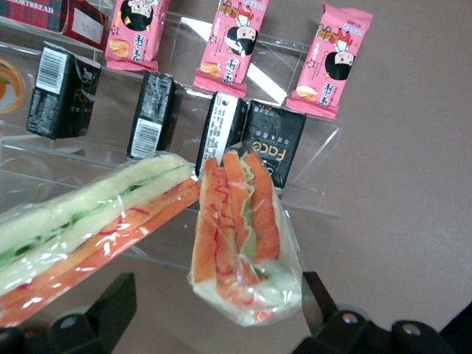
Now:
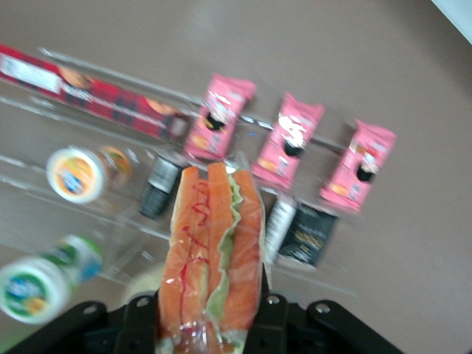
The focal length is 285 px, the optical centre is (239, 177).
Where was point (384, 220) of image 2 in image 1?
[371, 141]
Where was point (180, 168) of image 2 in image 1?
[74, 59]
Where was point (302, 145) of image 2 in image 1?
[253, 38]
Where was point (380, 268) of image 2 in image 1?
[371, 201]
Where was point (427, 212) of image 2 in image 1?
[422, 126]
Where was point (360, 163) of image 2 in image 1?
[331, 55]
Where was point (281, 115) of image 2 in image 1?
[222, 2]
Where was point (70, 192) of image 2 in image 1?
out of view
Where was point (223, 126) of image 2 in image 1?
[147, 21]
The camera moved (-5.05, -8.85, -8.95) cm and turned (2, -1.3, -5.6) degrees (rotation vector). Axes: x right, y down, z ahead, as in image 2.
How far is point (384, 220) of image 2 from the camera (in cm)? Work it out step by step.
Same point in image 1: (371, 141)
Lens distortion: small
Without the rotation = (371, 141) rotated by (-2, 1.3, 5.6) degrees = (381, 164)
Parallax in y = 164 - 220 = -56 px
Pixels from centre = 164 - 177 = -13 px
Depth = (focal length * move down - pixels from centre * move ahead) / parallax = (285 * (-8.85) - (-13) * (-8.95)) / (-56) = (-2522.25 - 116.35) / (-56) = -2638.6 / (-56) = 47.1 cm
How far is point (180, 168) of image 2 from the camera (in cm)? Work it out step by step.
Same point in image 1: (74, 59)
Lens distortion: small
Without the rotation = (74, 59) rotated by (-2, 1.3, 5.6) degrees = (96, 57)
Parallax in y = 57 - 168 = -111 px
Pixels from centre = 57 - 177 = -120 px
Depth = (focal length * move down - pixels from centre * move ahead) / parallax = (285 * (-8.85) - (-120) * (-8.95)) / (-111) = (-2522.25 - 1074) / (-111) = -3596.25 / (-111) = 32.4 cm
